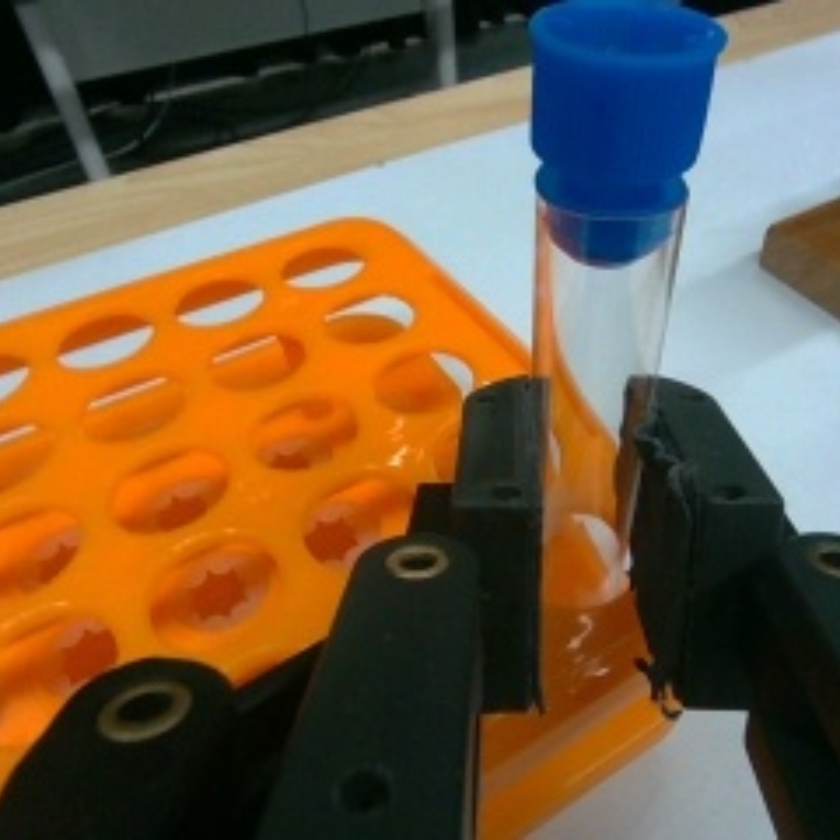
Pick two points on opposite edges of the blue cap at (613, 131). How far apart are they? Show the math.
Actual size ≈ 1.2 cm
Endpoints: (533, 131), (701, 131)
Apparent size = 701 - 533 = 168 px
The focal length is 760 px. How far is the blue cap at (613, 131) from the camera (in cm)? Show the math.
Depth = focal length · actual size / apparent size = 760 · 1.2 / 168 = 5.4 cm
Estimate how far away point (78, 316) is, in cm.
14.9
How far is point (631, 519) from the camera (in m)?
0.087
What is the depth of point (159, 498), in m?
0.118
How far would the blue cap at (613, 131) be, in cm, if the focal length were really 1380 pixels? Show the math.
Depth = focal length · actual size / apparent size = 1380 · 1.2 / 168 = 9.9 cm
